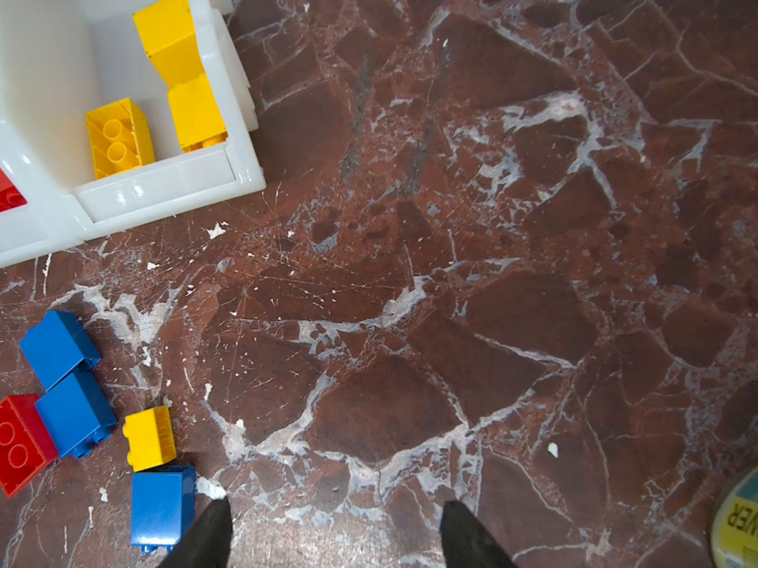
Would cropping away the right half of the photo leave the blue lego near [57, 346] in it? Yes.
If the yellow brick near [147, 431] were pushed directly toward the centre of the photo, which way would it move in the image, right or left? Right.
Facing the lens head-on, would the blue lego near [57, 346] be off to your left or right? Right.
